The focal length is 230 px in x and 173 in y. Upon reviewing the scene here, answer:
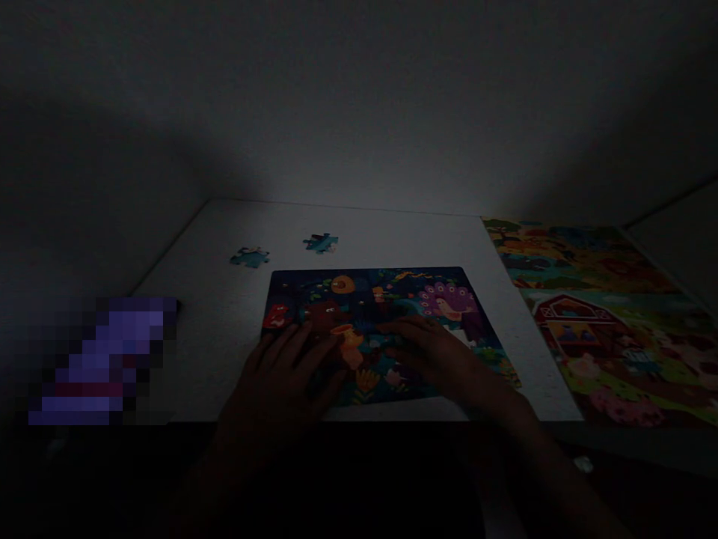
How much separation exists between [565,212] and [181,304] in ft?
2.51

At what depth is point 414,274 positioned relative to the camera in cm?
37.8

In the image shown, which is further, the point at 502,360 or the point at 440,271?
the point at 440,271

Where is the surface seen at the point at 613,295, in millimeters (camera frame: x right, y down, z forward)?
(436, 60, 380)

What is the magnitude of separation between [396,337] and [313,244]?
0.807 ft

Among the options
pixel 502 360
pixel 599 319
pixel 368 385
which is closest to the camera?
pixel 368 385

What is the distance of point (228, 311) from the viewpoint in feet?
1.05

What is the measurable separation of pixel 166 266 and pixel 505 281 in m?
0.54

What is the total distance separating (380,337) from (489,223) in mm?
406

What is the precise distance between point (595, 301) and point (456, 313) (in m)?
0.25

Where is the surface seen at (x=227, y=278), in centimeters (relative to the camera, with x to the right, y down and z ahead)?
(-19.6, 1.9, 35.7)

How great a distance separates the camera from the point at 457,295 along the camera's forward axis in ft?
1.16

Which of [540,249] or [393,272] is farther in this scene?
[540,249]

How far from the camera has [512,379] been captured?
0.27 metres

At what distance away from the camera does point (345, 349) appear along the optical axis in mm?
288

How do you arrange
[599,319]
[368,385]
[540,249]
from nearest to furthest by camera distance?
[368,385], [599,319], [540,249]

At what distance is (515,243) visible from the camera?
0.45 meters

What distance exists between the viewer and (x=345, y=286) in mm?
353

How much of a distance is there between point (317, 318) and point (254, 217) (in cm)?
30.2

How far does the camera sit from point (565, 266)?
0.42 meters

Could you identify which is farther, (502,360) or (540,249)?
(540,249)

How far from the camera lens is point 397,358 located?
0.27 metres

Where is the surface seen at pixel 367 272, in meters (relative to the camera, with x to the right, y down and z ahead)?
(0.014, 0.007, 0.374)
